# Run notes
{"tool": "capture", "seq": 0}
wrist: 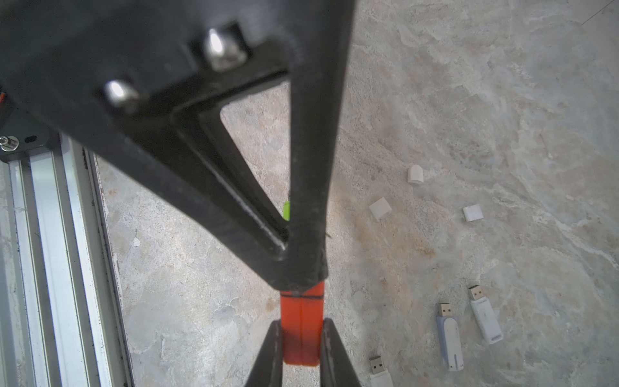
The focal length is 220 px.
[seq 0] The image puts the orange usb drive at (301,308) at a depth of 3.3 in.
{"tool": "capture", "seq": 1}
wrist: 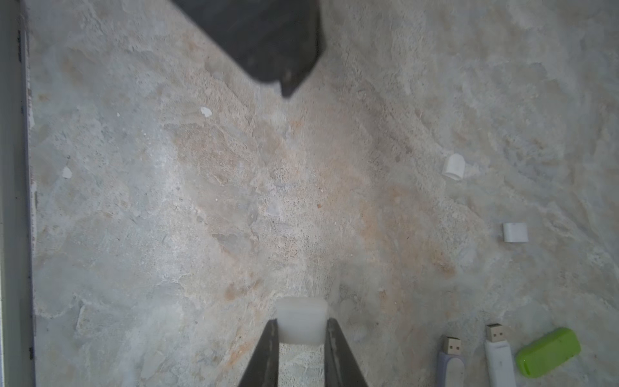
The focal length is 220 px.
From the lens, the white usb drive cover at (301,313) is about 3.3 in away.
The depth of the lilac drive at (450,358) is 7.1 in.
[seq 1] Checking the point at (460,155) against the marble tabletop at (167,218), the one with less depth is the marble tabletop at (167,218).
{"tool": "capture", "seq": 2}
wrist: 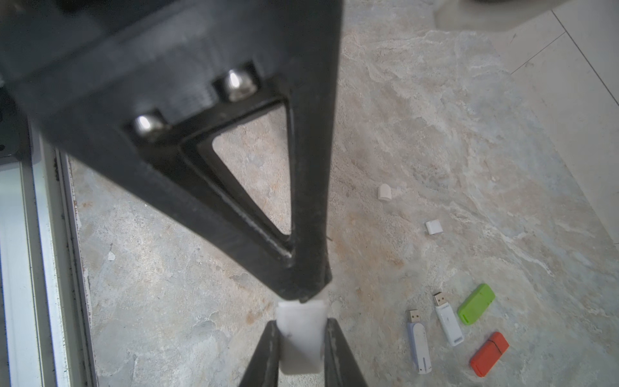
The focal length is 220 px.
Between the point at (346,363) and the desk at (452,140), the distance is 15.1 in.
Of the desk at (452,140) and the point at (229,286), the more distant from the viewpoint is the desk at (452,140).
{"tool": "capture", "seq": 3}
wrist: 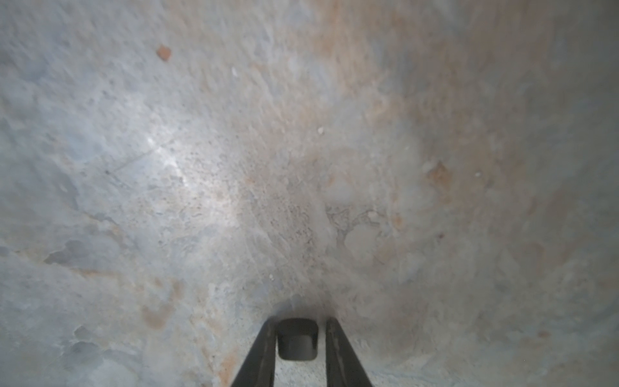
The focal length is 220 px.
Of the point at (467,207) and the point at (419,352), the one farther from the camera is the point at (419,352).
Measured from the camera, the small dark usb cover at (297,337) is 3.4 in away.
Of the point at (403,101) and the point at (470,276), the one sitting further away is the point at (470,276).
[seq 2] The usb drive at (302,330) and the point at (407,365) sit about 9.1 in from each other.
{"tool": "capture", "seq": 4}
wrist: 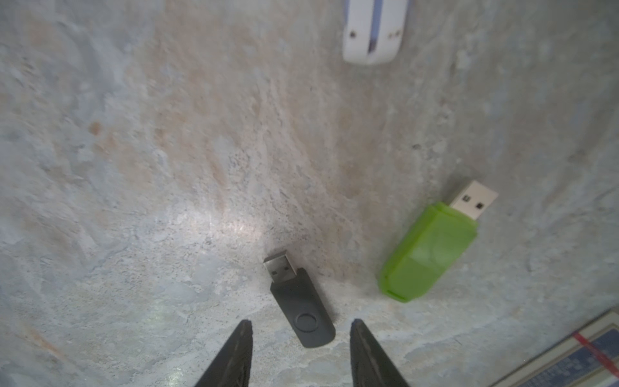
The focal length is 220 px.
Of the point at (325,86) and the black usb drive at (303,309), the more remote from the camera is the black usb drive at (303,309).
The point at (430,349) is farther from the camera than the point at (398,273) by 1.1 in.
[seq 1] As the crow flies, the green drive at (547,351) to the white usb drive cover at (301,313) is 9.7 in.
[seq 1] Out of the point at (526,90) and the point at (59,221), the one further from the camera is the point at (526,90).
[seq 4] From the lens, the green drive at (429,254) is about 3.5 in away.
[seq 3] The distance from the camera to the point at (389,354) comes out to 4.1 in.
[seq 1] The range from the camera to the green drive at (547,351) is 7.3 in.
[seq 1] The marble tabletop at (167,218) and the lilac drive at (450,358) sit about 10.0 in from each other.
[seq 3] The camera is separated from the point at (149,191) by 3.0 in.
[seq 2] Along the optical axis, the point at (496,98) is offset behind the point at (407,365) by 5.6 in.
